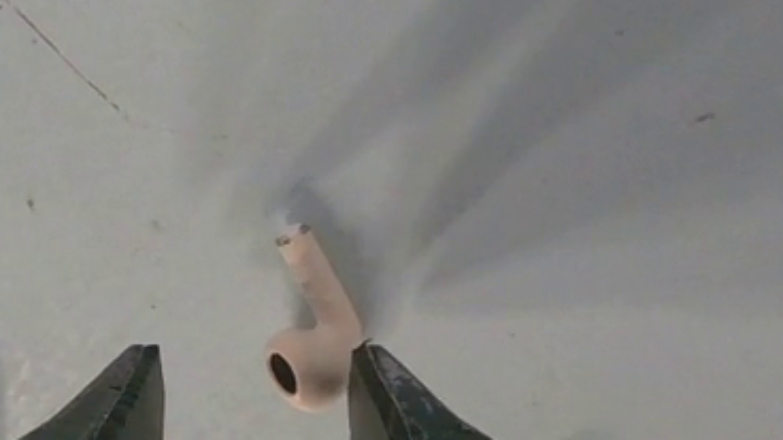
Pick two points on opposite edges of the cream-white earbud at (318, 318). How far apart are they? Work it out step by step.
Real size ≈ 3.0 cm
Opposite edges: (309, 411), (325, 250)
Size in the image = √((325 − 309)² + (411 − 250)²) = 162 px
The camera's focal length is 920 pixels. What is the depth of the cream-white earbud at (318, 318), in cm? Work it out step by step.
Distance = focal length × real size ÷ size in the image = 920 × 3.0 ÷ 162 = 17.0 cm
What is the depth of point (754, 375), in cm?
14.7
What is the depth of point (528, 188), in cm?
14.5
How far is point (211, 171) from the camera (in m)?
0.157
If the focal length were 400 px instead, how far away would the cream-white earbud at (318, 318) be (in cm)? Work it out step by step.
Distance = focal length × real size ÷ size in the image = 400 × 3.0 ÷ 162 = 7.4 cm
